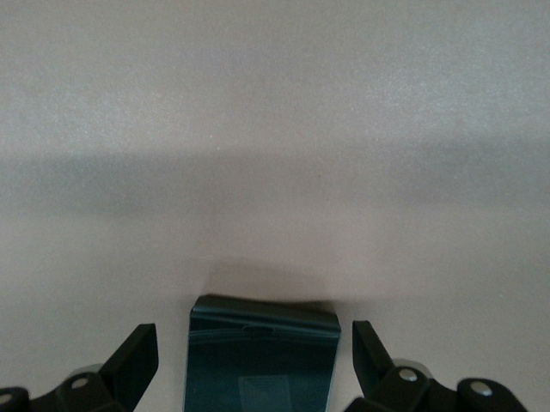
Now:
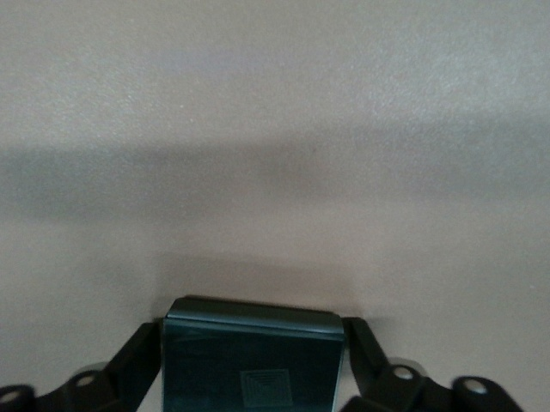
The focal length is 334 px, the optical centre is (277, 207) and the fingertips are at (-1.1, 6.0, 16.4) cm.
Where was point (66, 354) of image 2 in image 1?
[103, 341]
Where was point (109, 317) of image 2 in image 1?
[142, 309]
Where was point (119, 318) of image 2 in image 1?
[150, 310]
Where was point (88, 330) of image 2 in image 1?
[122, 320]
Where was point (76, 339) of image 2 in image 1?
[113, 328]
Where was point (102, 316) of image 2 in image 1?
[136, 308]
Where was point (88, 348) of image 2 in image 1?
[122, 336]
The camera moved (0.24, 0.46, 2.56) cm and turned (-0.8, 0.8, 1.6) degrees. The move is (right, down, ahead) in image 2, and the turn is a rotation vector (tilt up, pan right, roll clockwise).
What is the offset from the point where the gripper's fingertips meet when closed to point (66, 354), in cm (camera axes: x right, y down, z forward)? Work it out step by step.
Same point in image 1: (103, 341)
Lens distortion: small
Without the rotation = (103, 341) rotated by (0.8, -0.8, -1.6) degrees = (102, 341)
Shift in x = 102 − 66 = 36 px
Pixels from centre = 102 − 277 = -175 px
Depth = (focal length × move right − pixels from centre × move ahead) / shift = (334 × 0.24 − (-175) × 2.56) / 36 = (80.16 − (-448)) / 36 = 528.16 / 36 = 14.7 cm
Right of the camera ≈ -9.4 cm
Down from the camera ≈ 6.6 cm
From the fingertips = (right, down, depth) − fingertips = (-9.4, 6.6, 14.7) − (-1.1, 6.0, 16.4) = (-8.3, 0.6, -1.7) cm
Would closing now pinch that exact spot? no
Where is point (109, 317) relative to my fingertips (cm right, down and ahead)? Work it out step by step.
Same point in image 1: (142, 309)
Lens distortion: small
Without the rotation = (142, 309) rotated by (0.8, -0.8, -1.6) degrees = (140, 308)
Shift in x = 140 − 109 = 31 px
Pixels from centre = 140 − 277 = -137 px
Depth = (focal length × move right − pixels from centre × move ahead) / shift = (334 × 0.24 − (-137) × 2.56) / 31 = (80.16 − (-350.72)) / 31 = 430.88 / 31 = 13.9 cm
Right of the camera = (x − centre x) × depth / focal length = (109 − 277) × 13.9 / 334 = -7.0 cm
Down from the camera = (y − centre y) × depth / focal length = (317 − 207) × 13.9 / 334 = 4.6 cm
From the fingertips = (right, down, depth) − fingertips = (-7.0, 4.6, 13.9) − (-1.1, 6.0, 16.4) = (-5.9, -1.4, -2.5) cm
Would closing now pinch that exact spot? no
